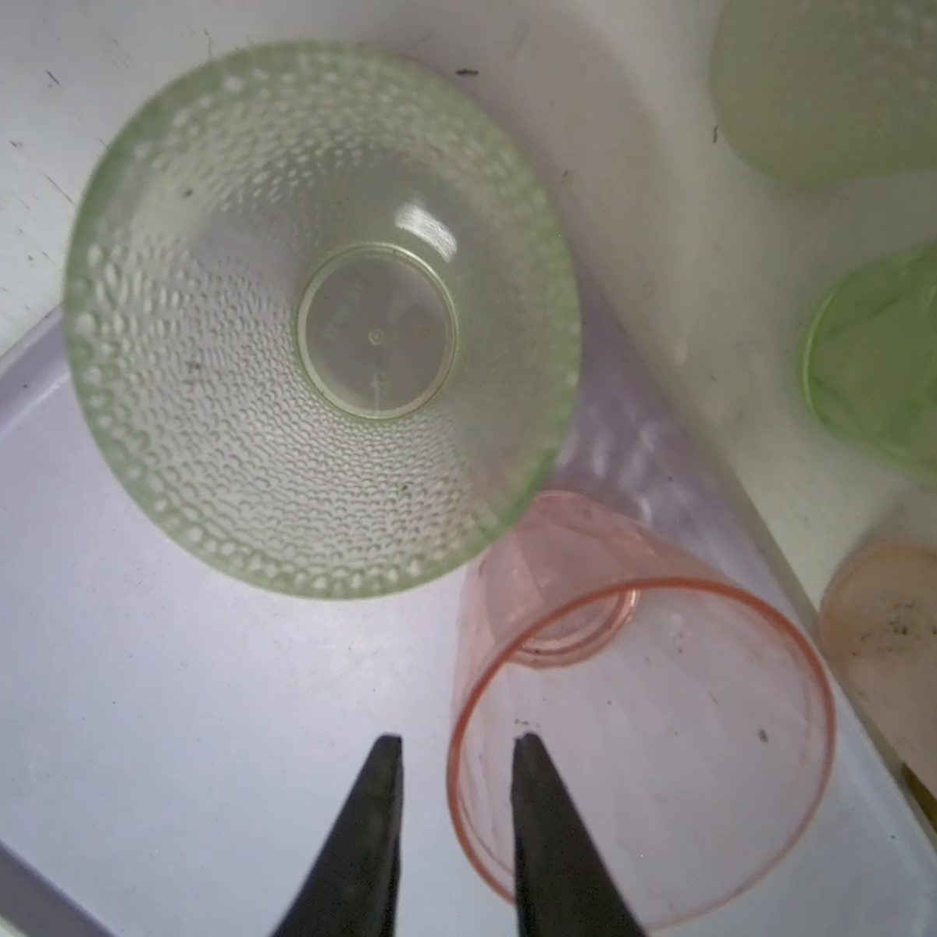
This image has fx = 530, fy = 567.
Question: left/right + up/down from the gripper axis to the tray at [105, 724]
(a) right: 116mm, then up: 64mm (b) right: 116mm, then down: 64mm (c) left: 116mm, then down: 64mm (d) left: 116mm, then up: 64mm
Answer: c

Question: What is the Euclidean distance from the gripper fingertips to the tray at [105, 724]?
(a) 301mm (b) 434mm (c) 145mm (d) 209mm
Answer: c

